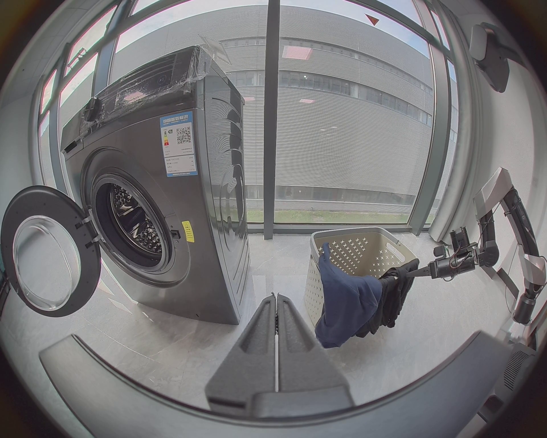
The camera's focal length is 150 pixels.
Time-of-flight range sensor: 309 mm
> Which is farther away in this picture, the washing machine located at [171, 188] or the spot at [141, 244]?
spot at [141, 244]
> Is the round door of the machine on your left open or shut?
Wide open
> I'd like to know which is nearer the camera: the spot at [338, 207] or the spot at [233, 281].
spot at [233, 281]
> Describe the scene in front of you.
A dark front-loading washing machine with its round door open stands on the left, in front of tall windows that look out on a large grey building. To the right is a light-coloured basket with holes in its sides and dark blue and black clothes hanging over its rim. A robot arm reaches in from the right towards the clothes, and my own gripper is at the bottom of the view.
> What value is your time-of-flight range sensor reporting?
My time-of-flight range sensor is reporting 309 mm.
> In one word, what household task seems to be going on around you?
Laundry
